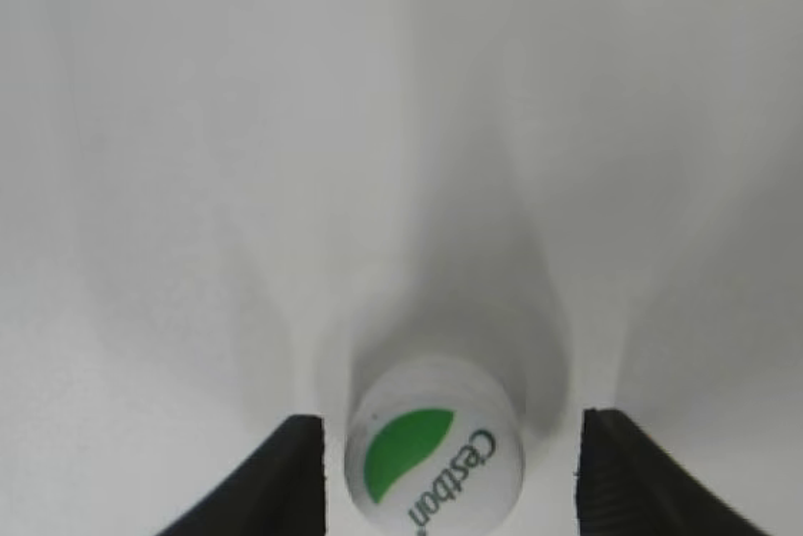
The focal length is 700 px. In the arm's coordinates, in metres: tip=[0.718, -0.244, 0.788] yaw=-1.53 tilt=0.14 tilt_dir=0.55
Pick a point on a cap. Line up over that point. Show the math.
Cap: at (433, 469)
Where the gripper would land: (454, 464)
Error right in the picture: about -0.004 m
Error up in the picture: about 0.001 m
Picture right, in the arm's axes = (cos(yaw), sin(yaw)) = (cos(-1.53), sin(-1.53)) = (0.041, -0.999)
Picture up, in the arm's axes = (-sin(yaw), cos(yaw)) = (0.999, 0.041)
Move = error right * picture right + error up * picture up = -0.004 * (0.041, -0.999) + 0.001 * (0.999, 0.041) = (0.001, 0.004) m
New position = tip + move = (0.718, -0.244) + (0.001, 0.004) = (0.719, -0.240) m
Length of the move = sqrt(0.001^2 + 0.004^2) = 0.004 m
Already lined up (within 0.02 m)? 0.004 < 0.02, so yes
